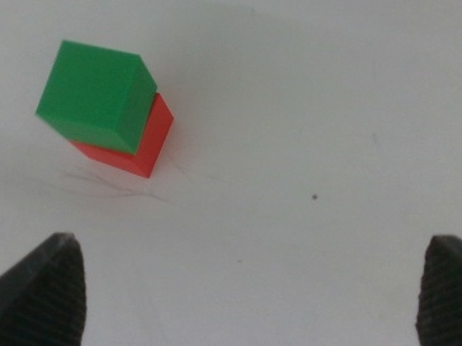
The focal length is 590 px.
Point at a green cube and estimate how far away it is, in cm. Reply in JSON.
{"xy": [98, 92], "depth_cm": 35.0}
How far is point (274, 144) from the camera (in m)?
0.440
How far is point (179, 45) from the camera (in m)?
0.477
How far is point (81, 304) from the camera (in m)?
0.121
